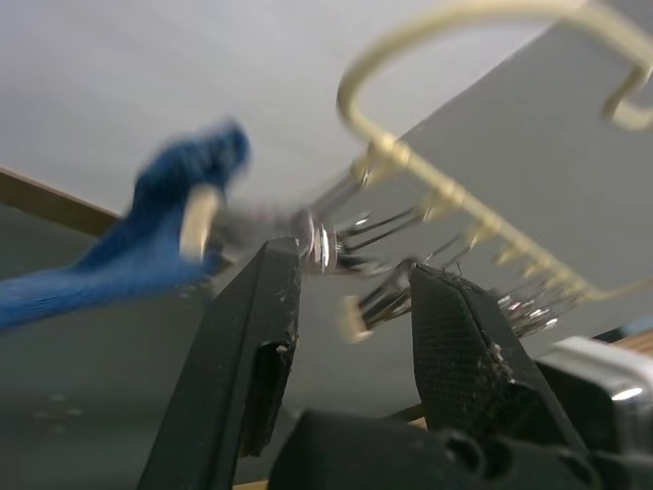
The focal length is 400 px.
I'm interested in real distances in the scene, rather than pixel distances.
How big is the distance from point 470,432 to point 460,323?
20 mm

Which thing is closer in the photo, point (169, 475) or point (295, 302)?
point (169, 475)

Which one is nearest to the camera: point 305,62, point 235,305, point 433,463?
point 433,463

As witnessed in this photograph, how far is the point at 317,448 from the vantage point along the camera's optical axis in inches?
1.79

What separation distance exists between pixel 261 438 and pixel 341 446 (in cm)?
2.8

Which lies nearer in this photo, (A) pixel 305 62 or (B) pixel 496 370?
(B) pixel 496 370

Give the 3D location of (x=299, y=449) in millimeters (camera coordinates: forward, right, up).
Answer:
(48, -3, -25)

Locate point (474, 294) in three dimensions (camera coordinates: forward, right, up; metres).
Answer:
(0.083, 0.031, -0.010)

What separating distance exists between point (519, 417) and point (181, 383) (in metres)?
0.06

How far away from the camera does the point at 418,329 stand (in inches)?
3.66

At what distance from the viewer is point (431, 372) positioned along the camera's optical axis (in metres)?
0.09

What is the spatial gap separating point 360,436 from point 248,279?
0.04 metres

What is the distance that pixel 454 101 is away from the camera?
72.4 cm

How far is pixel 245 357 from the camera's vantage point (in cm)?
6.2

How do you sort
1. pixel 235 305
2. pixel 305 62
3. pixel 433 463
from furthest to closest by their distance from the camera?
pixel 305 62 > pixel 235 305 > pixel 433 463

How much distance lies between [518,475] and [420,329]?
0.145ft

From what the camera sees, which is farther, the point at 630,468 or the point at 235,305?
the point at 235,305

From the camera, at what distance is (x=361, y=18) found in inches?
22.86

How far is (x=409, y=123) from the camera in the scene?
754 mm

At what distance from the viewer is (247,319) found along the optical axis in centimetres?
6.9

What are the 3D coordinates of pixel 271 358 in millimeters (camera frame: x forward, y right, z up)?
(66, -9, -19)

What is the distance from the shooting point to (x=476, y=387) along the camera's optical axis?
0.226 ft

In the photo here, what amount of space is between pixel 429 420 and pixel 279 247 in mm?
48
